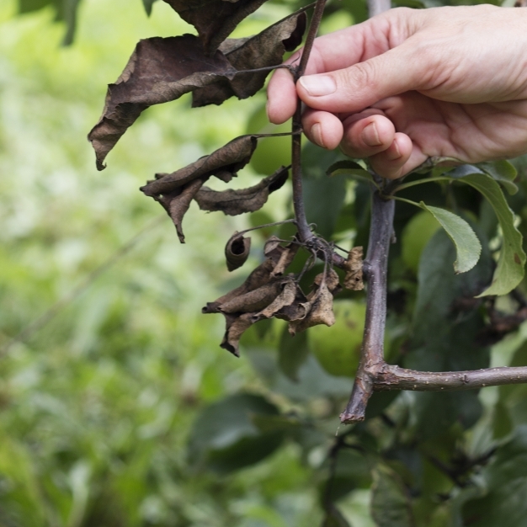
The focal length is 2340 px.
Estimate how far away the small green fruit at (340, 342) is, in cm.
112.0
